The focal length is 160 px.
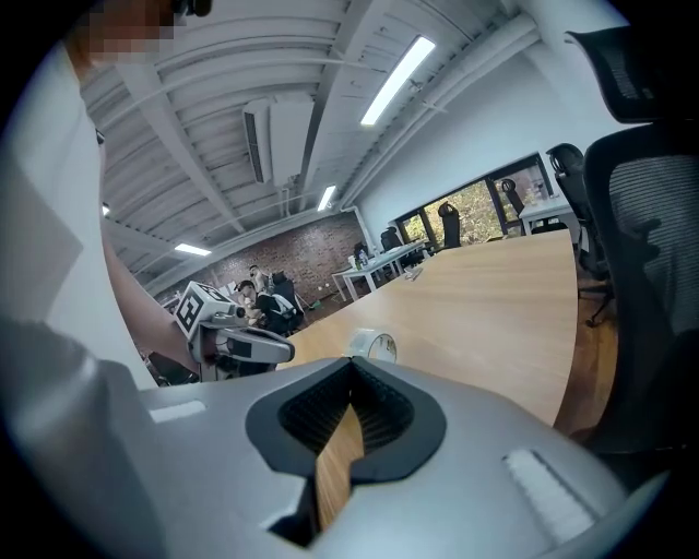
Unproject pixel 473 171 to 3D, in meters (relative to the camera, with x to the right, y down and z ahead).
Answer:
(1.898, -1.663, 1.980)

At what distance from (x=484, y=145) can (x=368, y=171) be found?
2178 millimetres

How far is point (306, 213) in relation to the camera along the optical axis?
4.269 metres

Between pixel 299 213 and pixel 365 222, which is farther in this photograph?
pixel 365 222

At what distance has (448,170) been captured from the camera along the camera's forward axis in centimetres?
232.5

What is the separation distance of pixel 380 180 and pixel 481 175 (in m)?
2.389

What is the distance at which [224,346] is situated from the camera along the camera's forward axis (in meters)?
0.176

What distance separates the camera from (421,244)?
230.7cm

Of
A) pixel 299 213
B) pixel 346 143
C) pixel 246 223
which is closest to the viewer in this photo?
pixel 346 143

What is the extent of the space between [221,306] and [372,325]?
0.409 metres

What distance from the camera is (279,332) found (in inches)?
81.66

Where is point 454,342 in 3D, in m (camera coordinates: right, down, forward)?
(0.202, 0.128, 0.283)

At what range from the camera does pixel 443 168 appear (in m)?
2.366

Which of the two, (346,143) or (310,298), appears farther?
(310,298)

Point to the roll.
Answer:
(376, 345)

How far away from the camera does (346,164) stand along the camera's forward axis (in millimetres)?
3230

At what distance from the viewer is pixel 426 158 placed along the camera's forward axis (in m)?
2.532

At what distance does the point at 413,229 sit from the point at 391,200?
90.3cm
